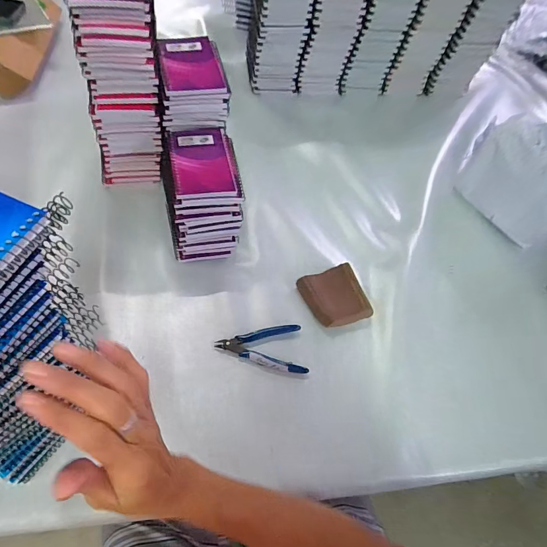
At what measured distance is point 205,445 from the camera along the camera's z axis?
0.413 meters

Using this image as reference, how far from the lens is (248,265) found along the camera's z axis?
1.942ft

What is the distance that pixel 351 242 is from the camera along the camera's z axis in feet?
2.127

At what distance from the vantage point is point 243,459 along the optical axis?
413 mm

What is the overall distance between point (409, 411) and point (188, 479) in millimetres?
333

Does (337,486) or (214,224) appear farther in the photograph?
(214,224)

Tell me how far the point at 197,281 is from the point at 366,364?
27.0 cm

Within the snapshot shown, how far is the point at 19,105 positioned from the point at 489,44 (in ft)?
3.104

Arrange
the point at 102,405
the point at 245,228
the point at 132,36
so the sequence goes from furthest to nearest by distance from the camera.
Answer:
the point at 245,228
the point at 132,36
the point at 102,405

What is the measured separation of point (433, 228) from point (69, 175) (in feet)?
2.145

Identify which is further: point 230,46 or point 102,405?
point 230,46

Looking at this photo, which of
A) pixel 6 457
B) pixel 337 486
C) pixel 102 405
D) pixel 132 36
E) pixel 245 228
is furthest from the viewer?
pixel 245 228

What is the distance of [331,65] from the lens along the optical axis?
2.875 ft

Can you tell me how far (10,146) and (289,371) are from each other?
640 millimetres

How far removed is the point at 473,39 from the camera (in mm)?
894

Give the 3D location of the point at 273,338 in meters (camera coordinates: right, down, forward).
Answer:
(-0.002, 0.095, 0.514)

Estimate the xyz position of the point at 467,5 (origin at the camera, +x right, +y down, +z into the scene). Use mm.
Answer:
(348, -483, 854)

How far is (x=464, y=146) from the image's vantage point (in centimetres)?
85.9

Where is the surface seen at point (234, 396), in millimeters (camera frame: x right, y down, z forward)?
(-51, 161, 455)

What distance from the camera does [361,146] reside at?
808 millimetres

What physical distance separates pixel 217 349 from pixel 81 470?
30.8cm

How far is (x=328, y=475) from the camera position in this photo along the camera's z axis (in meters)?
0.424
